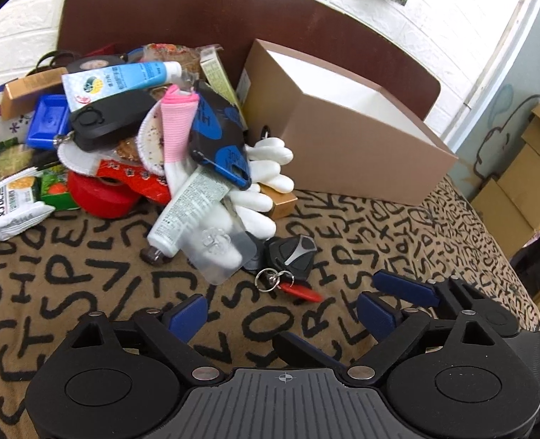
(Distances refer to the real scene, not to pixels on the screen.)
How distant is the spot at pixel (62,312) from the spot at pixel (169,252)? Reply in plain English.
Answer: The spot at pixel (169,252) and the spot at pixel (62,312) sit about 4 in from each other.
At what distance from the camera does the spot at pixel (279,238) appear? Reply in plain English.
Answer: From where the picture was taken, the spot at pixel (279,238) is about 10 in away.
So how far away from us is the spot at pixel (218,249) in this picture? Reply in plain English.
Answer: The camera depth at the spot at pixel (218,249) is 8 in.
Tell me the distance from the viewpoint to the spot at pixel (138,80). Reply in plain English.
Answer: The camera sees the spot at pixel (138,80) at a depth of 9 in.
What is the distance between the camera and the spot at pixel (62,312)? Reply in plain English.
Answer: The distance from the camera to the spot at pixel (62,312) is 5 in.
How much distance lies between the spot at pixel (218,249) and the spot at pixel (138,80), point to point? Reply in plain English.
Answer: The distance from the spot at pixel (218,249) to the spot at pixel (138,80) is 8 in.
